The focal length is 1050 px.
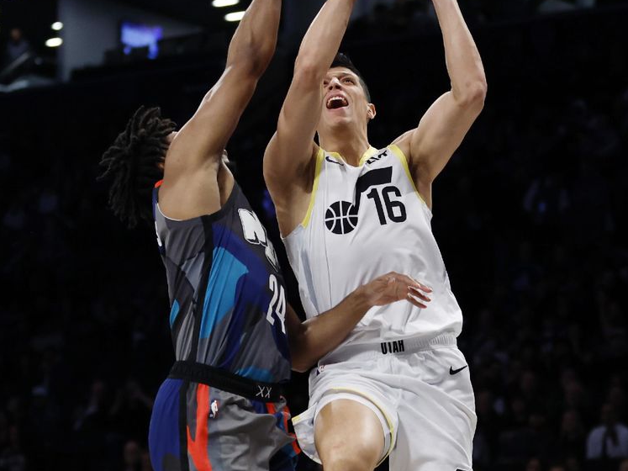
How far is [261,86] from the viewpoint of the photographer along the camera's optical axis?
630 inches

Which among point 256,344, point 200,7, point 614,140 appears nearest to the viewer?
point 256,344

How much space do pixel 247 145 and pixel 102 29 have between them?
212 inches

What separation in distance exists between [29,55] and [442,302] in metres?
14.4

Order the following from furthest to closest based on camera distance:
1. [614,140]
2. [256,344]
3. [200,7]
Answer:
[200,7]
[614,140]
[256,344]

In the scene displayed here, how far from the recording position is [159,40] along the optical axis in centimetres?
1722

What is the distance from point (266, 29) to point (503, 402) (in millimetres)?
6550

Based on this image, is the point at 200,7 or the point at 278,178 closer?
the point at 278,178

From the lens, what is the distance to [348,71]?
16.6 ft

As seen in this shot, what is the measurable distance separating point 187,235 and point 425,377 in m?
1.22

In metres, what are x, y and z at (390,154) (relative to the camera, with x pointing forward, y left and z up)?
(4.84, -0.35, 0.37)

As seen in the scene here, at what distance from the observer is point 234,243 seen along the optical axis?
4111 millimetres

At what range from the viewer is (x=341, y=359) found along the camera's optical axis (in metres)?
4.60

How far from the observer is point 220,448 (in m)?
3.92

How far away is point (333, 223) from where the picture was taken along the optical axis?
15.2 feet

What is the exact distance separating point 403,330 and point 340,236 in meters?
0.49

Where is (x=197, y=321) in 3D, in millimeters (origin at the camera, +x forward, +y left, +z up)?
(4036, 448, -330)

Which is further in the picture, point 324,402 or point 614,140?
point 614,140

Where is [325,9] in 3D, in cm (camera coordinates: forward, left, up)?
(454, -5, 97)

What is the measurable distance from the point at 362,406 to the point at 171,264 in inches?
38.1

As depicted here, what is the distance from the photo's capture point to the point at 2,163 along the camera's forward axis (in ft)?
58.0

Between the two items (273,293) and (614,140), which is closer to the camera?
(273,293)

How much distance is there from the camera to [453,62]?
468cm
